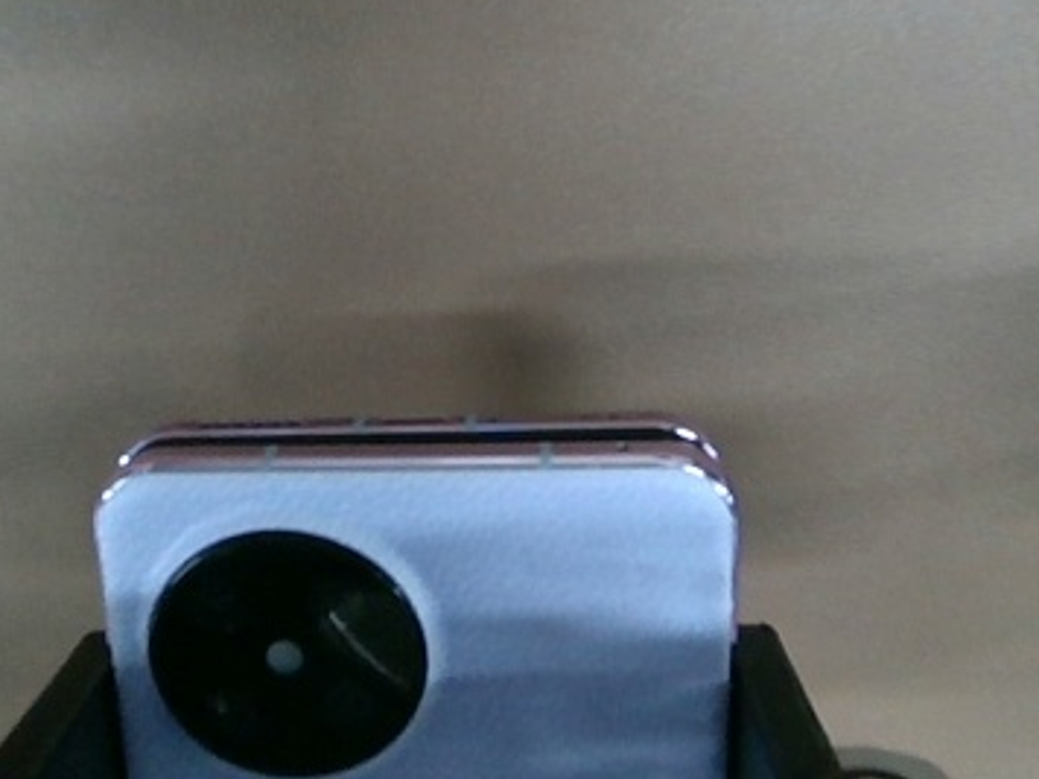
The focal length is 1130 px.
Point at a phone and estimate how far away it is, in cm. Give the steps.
Pixel: (424, 652)
Edge pixels: (118, 681), (728, 681)
Apparent span = 728 - 118 = 610 px
Actual span ≈ 7.2 cm
Depth = focal length · actual span / apparent span = 1130 · 7.2 / 610 = 13.3 cm
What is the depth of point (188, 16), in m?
0.175
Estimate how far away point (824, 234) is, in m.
0.184
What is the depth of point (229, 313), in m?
0.190
